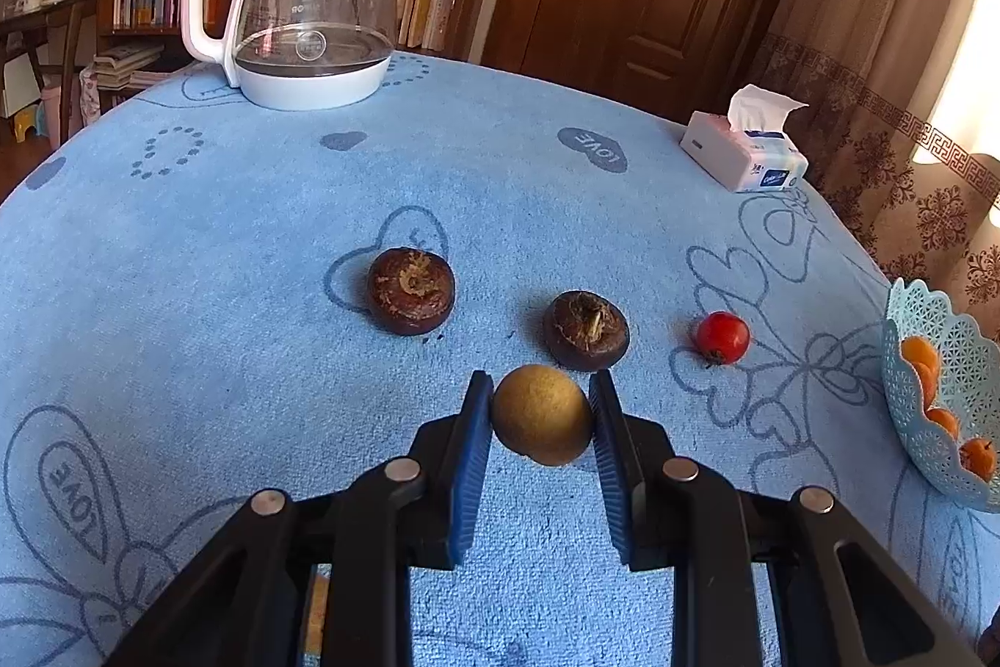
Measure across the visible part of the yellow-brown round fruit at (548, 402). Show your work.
True size ≈ 2.3 cm
Edge pixels: (524, 455), (562, 372)
Apparent size = sqrt((562 - 524)^2 + (455 - 372)^2) = 91 px
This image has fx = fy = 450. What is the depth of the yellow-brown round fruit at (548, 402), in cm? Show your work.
Distance from the camera = focal length * true size / apparent size = 450 * 2.3 / 91 = 11.4 cm
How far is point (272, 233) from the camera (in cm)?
20.3
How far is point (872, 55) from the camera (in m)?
0.772
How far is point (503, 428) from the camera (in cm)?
11.0
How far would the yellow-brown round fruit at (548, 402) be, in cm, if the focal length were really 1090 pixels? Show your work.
Distance from the camera = focal length * true size / apparent size = 1090 * 2.3 / 91 = 27.5 cm
